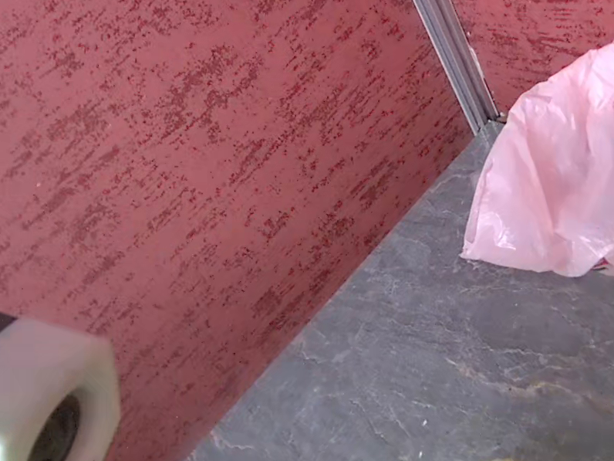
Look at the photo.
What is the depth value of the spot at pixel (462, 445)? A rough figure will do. 472mm
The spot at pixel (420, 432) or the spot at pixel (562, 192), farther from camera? The spot at pixel (420, 432)
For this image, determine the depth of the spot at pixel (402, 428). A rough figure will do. 524mm
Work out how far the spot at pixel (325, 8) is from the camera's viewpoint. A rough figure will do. 635mm
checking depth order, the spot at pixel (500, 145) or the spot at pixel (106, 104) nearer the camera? The spot at pixel (500, 145)
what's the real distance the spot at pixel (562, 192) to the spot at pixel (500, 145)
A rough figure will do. 68mm
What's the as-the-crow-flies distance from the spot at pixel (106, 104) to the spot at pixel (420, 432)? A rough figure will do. 441mm
